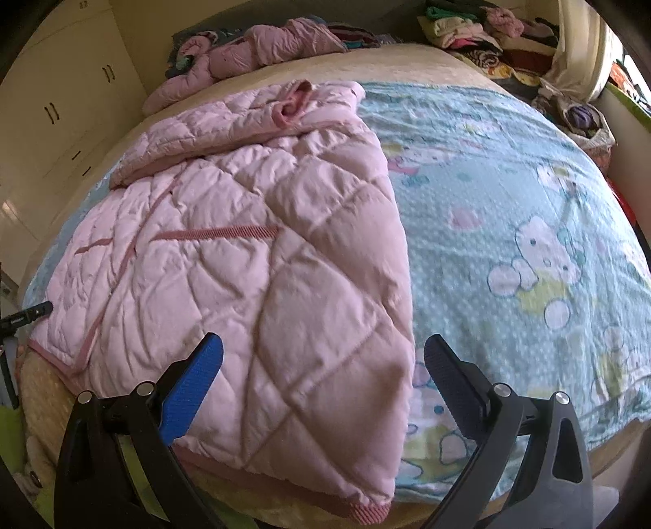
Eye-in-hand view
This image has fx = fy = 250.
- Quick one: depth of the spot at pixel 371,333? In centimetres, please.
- 12.5 centimeters.
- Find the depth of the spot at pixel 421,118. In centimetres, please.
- 32.4 centimeters.
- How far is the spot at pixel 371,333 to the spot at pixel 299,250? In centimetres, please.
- 7.5 centimeters.
